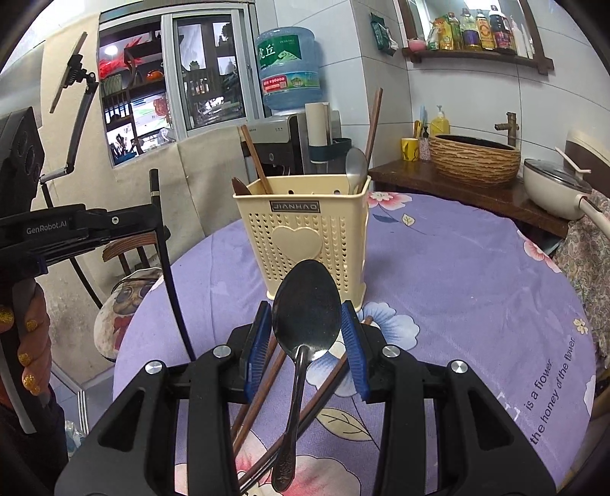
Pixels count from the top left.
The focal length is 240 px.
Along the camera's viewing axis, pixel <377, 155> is 91.5 centimetres out.
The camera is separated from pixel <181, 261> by 44.4 centimetres.
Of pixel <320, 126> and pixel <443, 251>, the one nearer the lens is pixel <443, 251>.
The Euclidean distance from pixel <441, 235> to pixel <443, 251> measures 5.4 centimetres.
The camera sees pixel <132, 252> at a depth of 73.3 centimetres.
